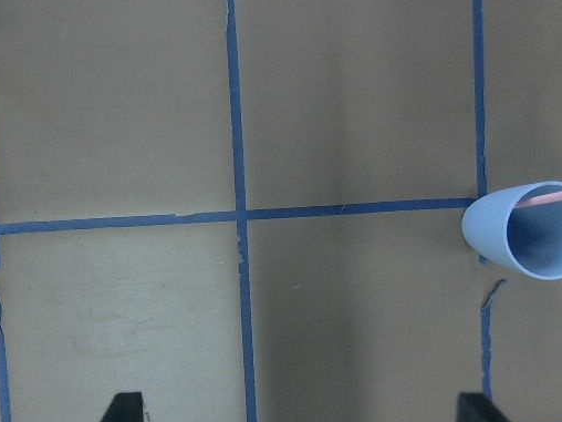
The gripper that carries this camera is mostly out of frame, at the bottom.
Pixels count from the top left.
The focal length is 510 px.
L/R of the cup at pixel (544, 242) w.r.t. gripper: right
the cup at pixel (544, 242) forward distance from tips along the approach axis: 307 mm
